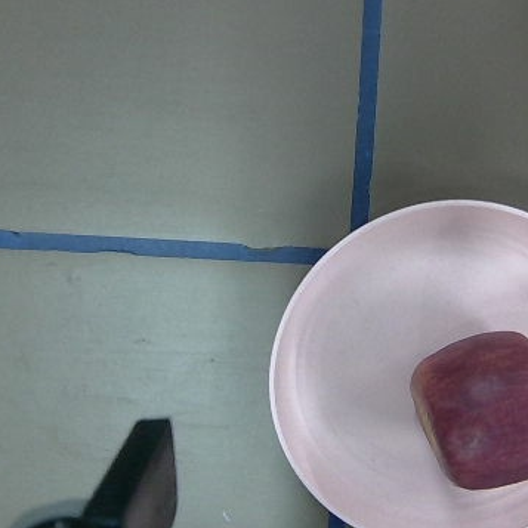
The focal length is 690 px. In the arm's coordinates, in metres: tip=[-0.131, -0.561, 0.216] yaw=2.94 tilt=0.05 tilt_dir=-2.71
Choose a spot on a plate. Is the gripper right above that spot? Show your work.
Plate: pixel (434, 274)
Where the gripper would land: (344, 271)
Gap right in the image ≈ 0.050 m
Gap up in the image ≈ -0.005 m
Image right, in the arm's axes = (cos(yaw), sin(yaw)) = (cos(2.94), sin(2.94)) = (-0.980, 0.200)
Image up, in the arm's axes = (-sin(yaw), cos(yaw)) = (-0.200, -0.980)
Move = gap right × image right + gap up × image up = 0.050 × (-0.980, 0.200) + (-0.005) × (-0.200, -0.980) = (-0.048, 0.015) m
Goal = tip + move = (-0.131, -0.561) + (-0.048, 0.015) = (-0.179, -0.546) m
Distance to move = √((-0.048)² + 0.015²) = 0.050 m
Lined up (within 0.02 m)? 0.050 ≥ 0.02, so no
